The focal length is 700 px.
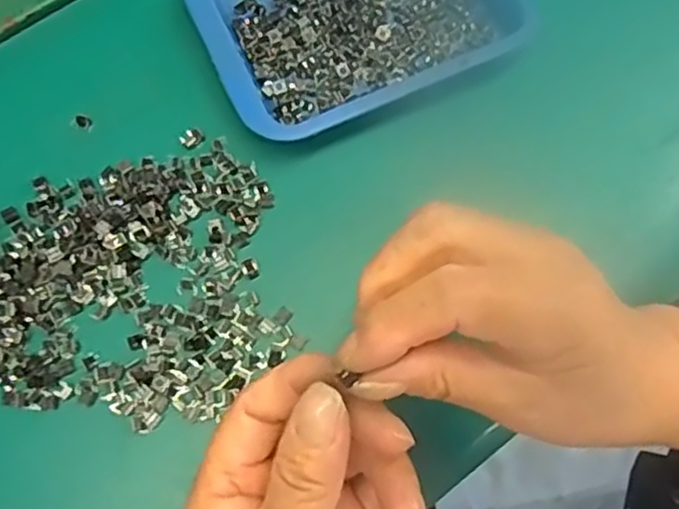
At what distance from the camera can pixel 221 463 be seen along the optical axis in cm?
23.2

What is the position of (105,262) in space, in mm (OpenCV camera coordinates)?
(-106, 3, 323)

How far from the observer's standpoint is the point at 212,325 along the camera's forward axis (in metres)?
0.317

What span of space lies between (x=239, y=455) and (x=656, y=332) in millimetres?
152

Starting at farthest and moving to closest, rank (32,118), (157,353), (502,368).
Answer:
(32,118)
(157,353)
(502,368)

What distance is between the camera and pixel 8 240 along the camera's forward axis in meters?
0.326

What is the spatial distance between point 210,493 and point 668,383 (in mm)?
156

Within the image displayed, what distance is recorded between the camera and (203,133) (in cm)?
34.7

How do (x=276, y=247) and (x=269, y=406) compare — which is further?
(x=276, y=247)

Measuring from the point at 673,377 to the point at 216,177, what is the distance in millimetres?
213

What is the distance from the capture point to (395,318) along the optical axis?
20.2cm

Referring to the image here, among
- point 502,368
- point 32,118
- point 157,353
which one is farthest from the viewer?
point 32,118

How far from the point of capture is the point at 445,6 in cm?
35.9

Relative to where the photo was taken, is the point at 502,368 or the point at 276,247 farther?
the point at 276,247

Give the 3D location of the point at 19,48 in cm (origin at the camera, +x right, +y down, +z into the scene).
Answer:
(-16.1, -10.4, 35.7)

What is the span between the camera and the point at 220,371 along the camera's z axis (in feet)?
1.019

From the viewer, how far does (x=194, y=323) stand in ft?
1.040

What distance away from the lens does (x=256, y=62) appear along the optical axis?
348 mm

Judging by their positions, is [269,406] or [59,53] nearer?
[269,406]

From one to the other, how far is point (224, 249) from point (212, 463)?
0.118 m

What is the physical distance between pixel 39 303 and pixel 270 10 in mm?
180

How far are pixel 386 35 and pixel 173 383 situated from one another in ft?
0.643

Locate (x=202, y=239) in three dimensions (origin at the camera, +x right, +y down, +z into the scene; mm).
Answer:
(-63, -7, 328)
